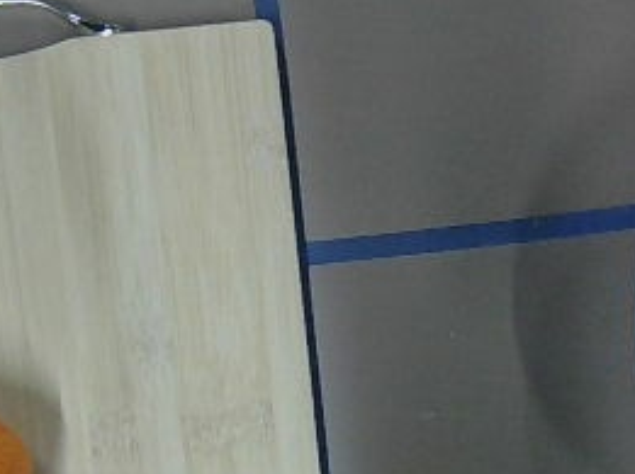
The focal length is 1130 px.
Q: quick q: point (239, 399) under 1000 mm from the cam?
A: Yes.
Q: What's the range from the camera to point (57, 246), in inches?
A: About 18.3 in from the camera.
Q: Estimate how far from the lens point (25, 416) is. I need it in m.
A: Maybe 0.466 m.
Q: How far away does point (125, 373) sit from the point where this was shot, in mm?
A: Estimated at 466 mm.
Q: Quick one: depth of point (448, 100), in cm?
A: Estimated at 47.0 cm.
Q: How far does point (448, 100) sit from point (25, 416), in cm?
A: 21.8 cm or so.
